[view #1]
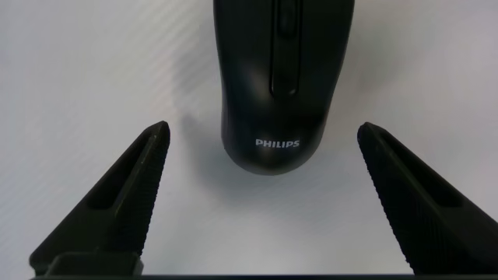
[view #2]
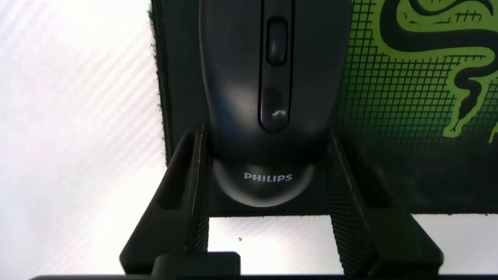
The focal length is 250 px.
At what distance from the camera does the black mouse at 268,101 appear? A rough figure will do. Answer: 92 mm
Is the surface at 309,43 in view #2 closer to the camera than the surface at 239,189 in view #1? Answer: Yes
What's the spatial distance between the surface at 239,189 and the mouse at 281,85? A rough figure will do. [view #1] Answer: 91 mm
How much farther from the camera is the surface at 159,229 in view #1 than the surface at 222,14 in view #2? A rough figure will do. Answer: 101 mm
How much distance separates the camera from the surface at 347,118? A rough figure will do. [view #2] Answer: 136 mm
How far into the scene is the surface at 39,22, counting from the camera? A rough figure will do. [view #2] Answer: 114 mm
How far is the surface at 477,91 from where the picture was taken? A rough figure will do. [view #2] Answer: 132 mm
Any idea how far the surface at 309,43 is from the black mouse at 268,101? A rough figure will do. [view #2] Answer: 25 mm
